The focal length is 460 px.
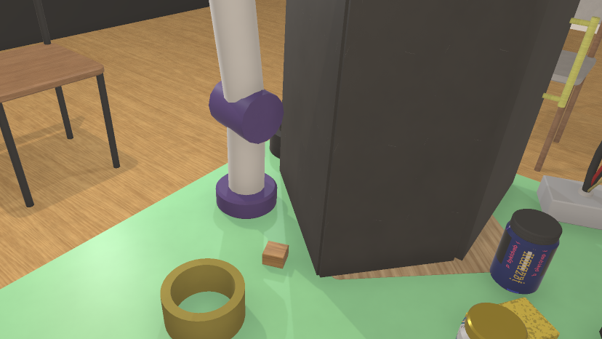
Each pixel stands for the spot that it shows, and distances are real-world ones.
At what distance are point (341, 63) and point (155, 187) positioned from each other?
1.58 m

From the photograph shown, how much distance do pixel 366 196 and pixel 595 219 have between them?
0.44 m

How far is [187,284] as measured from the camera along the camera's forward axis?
1.907 feet

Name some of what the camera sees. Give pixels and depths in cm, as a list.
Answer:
- block [275,254]: 64.0 cm
- jar [526,251]: 59.1 cm

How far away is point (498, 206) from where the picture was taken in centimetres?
80.6

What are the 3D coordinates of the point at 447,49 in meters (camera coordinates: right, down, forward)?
(0.155, -0.127, 0.491)

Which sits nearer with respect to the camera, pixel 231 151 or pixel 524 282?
pixel 524 282

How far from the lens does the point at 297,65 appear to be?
66.0 centimetres

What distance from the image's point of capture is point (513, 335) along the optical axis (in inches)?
17.30

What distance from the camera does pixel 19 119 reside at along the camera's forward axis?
2.33 meters

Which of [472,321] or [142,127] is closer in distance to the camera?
[472,321]

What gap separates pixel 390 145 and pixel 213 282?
285mm

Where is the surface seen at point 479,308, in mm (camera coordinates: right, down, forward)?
(179, 139, 466)

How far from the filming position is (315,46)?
55.6 centimetres

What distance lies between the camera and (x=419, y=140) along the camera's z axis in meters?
0.55

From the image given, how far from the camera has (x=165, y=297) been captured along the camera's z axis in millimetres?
530

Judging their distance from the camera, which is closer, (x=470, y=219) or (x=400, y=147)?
(x=400, y=147)

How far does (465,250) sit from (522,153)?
25.4 centimetres
